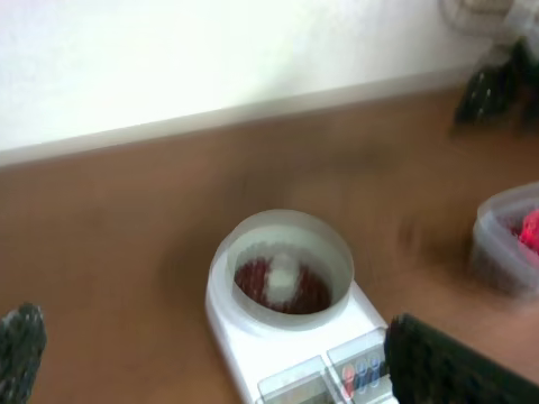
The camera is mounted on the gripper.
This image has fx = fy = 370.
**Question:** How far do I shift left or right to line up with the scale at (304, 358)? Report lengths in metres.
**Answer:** 0.08 m right

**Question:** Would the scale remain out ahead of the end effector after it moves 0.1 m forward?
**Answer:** yes

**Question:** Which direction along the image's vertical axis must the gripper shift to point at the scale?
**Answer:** down

